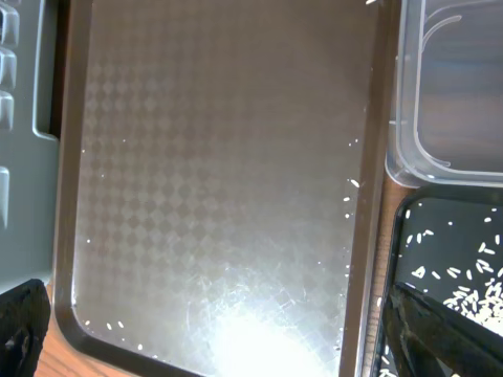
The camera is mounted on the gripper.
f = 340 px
The camera sees the black tray seen at 446,209 at a depth of 22.8 cm.
Along the gripper's own axes, the brown tray seen at 225,115 is offset from the fingertips by 1.1 cm to the right, 0.6 cm up and 22.0 cm forward.
The arm's lateral step to align the jaws with the black tray seen at 446,209 is 15.8 cm to the right.
